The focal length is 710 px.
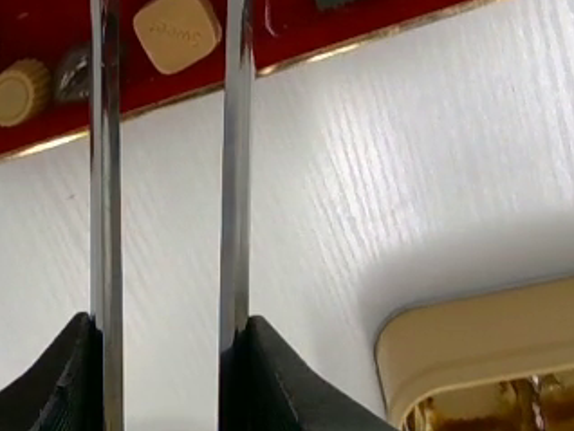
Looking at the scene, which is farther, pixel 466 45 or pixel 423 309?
pixel 423 309

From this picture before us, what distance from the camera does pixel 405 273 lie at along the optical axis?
27.9cm

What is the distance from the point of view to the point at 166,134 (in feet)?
0.85

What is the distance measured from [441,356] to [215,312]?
90 mm

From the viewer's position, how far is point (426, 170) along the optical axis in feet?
0.87

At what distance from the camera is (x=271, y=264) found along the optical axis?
27.8cm

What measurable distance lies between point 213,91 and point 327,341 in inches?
4.43

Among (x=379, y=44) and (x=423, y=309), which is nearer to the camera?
(x=379, y=44)

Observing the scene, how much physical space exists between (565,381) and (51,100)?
8.36 inches

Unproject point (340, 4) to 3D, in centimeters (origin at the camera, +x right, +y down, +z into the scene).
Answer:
(1.7, -6.9, 23.9)

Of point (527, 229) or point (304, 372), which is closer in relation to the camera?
point (304, 372)

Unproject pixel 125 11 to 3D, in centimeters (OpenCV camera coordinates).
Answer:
(-5.6, -7.1, 24.5)

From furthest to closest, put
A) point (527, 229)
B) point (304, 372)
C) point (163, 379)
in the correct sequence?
point (163, 379) → point (527, 229) → point (304, 372)

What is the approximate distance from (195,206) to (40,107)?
68mm

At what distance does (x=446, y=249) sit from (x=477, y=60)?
0.07 meters

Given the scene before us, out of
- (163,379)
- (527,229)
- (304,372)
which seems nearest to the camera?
(304,372)

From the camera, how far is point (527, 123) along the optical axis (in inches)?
10.23

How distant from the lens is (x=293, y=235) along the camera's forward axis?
27.4 centimetres

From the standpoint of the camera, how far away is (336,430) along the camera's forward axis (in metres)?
0.09

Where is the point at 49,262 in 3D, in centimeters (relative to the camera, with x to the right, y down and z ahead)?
(-9.6, 1.9, 27.8)

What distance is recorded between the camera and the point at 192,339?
28.9cm

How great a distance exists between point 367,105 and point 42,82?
0.376 ft

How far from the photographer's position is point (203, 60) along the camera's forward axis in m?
0.24
